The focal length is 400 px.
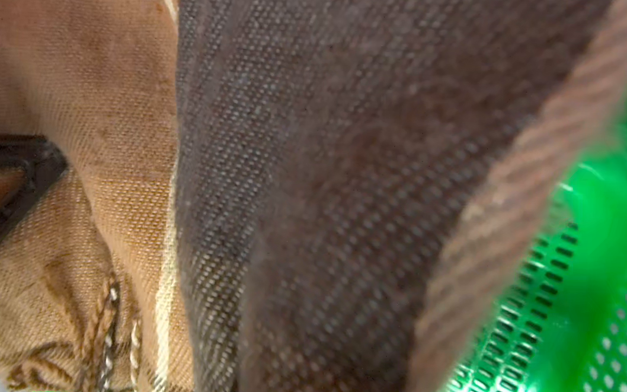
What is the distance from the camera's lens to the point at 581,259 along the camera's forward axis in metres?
0.212

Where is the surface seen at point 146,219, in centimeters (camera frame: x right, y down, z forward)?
(-6.5, 0.8, 14.9)

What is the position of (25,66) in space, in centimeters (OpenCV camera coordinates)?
(-12.8, -5.4, 16.1)

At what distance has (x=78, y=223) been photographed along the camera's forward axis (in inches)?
6.52

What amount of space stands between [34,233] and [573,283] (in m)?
0.257

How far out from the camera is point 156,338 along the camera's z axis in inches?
6.00

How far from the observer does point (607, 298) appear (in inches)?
7.89

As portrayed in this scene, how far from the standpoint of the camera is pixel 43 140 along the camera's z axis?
16.8cm

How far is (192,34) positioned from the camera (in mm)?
96

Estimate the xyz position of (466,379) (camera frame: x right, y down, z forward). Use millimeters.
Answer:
(84, 94, 244)

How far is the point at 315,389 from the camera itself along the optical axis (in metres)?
0.065

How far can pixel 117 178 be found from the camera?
5.73 inches

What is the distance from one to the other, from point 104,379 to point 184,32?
6.11 inches

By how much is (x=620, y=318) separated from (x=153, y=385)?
19.8 centimetres

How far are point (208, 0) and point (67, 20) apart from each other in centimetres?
9.0

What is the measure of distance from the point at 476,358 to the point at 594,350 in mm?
57

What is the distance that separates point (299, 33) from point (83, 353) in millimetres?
171

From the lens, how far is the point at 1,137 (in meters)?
0.165
